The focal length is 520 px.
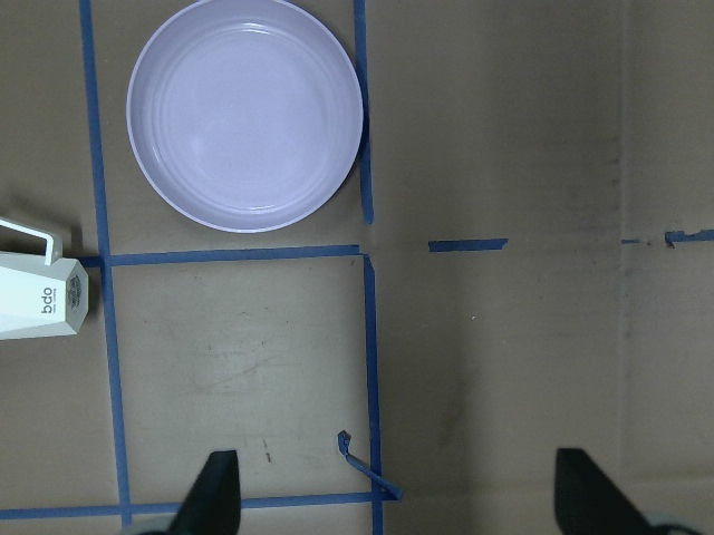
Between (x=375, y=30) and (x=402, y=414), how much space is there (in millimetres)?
354

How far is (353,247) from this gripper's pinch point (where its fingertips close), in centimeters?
32.6

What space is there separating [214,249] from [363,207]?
0.141 meters

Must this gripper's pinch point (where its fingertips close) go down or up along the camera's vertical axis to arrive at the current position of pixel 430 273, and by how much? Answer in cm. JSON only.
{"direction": "up", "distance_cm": 5.2}

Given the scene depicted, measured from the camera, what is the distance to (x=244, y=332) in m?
0.481

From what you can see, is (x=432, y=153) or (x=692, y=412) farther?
(x=692, y=412)

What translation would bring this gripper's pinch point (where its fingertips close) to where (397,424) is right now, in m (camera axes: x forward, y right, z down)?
(0.334, 0.022, 0.093)

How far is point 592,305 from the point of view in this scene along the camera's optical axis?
0.489m

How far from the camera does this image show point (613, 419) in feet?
1.642

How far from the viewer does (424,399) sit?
0.493 meters

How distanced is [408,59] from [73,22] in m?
0.297

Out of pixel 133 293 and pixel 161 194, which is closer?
pixel 161 194

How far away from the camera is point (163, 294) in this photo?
47.6 centimetres

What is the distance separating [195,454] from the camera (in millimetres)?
491

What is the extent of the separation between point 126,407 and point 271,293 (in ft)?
0.573

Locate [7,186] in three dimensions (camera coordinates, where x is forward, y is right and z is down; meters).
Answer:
(0.462, -0.319, -0.072)

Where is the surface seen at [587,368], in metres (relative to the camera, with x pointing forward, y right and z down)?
(0.495, 0.216, 0.098)

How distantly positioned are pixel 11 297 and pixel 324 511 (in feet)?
1.099

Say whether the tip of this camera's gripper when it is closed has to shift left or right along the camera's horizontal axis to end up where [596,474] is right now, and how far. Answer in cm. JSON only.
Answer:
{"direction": "right", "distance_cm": 4.7}

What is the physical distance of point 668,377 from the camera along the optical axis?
1.635 ft

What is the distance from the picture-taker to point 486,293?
19.08 inches

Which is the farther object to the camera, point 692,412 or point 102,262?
point 692,412

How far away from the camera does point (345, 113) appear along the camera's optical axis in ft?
1.481

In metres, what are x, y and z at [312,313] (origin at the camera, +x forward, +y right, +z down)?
(0.481, -0.046, 0.044)

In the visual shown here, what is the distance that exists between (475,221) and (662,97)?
20.5 centimetres
